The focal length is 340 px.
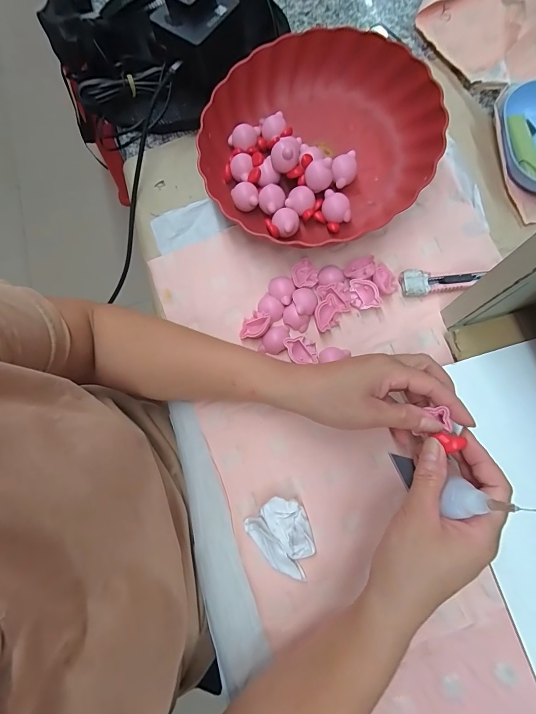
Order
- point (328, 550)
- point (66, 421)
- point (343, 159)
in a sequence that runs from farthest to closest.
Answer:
point (343, 159) → point (328, 550) → point (66, 421)

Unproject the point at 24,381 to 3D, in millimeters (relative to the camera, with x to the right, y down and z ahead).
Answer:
(-152, 15, 213)

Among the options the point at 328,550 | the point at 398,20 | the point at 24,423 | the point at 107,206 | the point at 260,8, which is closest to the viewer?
the point at 24,423

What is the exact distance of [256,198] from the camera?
0.363 m

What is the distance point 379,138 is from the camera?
387 mm

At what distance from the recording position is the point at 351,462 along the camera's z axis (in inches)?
12.83

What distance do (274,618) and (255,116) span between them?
0.518 meters

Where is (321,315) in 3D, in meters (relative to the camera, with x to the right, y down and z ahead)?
(0.055, -0.042, 0.345)

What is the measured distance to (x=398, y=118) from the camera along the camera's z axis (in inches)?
15.02

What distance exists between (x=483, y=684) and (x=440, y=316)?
0.320 m

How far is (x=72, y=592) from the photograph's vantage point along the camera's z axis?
192 millimetres

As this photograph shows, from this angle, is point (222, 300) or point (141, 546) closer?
point (141, 546)

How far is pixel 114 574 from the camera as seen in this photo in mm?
216

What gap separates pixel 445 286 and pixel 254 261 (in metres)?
0.200

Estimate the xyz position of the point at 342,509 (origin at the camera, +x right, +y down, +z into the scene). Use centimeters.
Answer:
(7.0, 14.2, 31.8)

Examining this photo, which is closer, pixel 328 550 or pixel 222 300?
pixel 328 550

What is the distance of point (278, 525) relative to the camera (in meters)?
0.300

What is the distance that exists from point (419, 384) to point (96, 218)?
1284 mm

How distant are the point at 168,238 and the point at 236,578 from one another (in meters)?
0.354

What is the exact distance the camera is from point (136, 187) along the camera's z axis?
0.412m

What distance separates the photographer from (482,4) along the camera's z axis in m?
0.454

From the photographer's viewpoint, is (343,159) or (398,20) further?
(398,20)

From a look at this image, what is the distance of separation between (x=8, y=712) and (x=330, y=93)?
0.560 m
